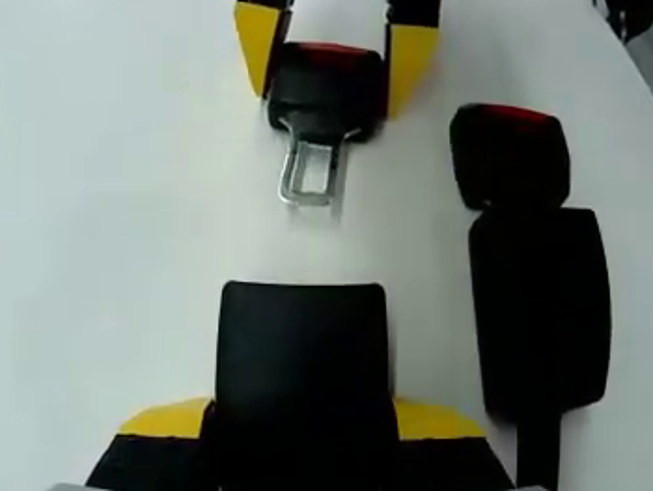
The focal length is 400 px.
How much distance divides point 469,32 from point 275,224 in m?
0.192

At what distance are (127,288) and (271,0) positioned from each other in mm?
138

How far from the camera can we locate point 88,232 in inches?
6.14

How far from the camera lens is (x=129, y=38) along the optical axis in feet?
0.700

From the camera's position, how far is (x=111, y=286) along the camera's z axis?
147 millimetres

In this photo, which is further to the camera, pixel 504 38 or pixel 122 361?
pixel 504 38

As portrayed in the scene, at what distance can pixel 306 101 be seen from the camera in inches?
6.56

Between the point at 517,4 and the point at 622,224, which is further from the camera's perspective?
the point at 517,4

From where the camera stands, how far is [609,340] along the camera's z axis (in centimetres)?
12.2

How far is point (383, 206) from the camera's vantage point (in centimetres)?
17.0

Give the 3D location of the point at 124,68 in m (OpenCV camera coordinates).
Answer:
(-0.122, -0.106, 0.201)

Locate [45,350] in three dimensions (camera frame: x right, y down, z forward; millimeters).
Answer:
(-116, 47, 132)

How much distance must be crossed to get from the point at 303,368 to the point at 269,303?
22mm

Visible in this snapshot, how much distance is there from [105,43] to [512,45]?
280 millimetres

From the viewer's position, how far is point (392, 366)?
0.466ft

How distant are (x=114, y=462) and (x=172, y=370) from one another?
0.224ft

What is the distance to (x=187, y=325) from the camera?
14.3 centimetres

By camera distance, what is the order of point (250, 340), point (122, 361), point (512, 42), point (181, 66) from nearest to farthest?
1. point (250, 340)
2. point (122, 361)
3. point (181, 66)
4. point (512, 42)

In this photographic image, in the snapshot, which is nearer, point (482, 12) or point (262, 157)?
point (262, 157)

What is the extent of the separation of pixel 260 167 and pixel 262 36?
61mm

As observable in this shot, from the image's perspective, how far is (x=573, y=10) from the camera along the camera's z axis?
0.882 feet

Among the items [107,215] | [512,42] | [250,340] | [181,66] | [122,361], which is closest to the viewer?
[250,340]

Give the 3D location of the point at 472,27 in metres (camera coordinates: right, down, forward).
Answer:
(0.105, -0.149, 0.234)
